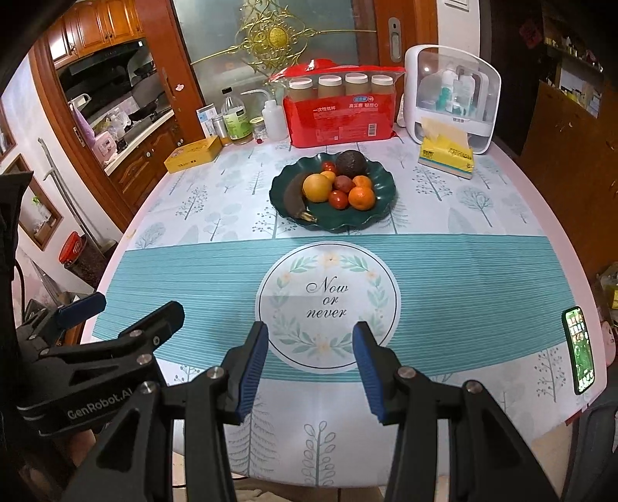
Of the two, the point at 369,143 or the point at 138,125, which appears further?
the point at 138,125

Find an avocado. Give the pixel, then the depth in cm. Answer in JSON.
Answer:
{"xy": [350, 162], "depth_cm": 42.0}

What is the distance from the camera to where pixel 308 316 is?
31.2 centimetres

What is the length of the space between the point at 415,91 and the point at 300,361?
24.50 inches

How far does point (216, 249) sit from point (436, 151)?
511 mm

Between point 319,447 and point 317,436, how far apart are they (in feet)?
0.049

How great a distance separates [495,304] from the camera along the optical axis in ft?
0.888

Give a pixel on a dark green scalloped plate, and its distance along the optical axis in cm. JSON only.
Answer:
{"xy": [347, 219], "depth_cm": 39.7}

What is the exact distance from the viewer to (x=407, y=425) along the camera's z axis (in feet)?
0.175

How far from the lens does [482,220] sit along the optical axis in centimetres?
36.2

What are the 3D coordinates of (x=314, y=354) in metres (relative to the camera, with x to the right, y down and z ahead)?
(0.006, 0.111, 0.280)

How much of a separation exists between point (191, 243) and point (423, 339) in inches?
17.09

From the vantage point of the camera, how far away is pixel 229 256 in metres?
0.391

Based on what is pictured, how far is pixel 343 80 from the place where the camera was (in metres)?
0.427

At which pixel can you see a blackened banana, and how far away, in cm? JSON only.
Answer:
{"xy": [292, 197], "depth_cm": 40.3}

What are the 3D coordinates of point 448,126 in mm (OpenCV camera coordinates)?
(340, -343, 431)

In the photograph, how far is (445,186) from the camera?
0.428 meters

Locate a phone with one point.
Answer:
(578, 350)

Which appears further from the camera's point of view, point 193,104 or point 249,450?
point 193,104

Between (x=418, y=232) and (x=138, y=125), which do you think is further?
(x=138, y=125)

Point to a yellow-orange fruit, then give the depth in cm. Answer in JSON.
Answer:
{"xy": [317, 187], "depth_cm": 39.9}

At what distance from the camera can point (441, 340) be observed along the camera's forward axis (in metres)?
0.263
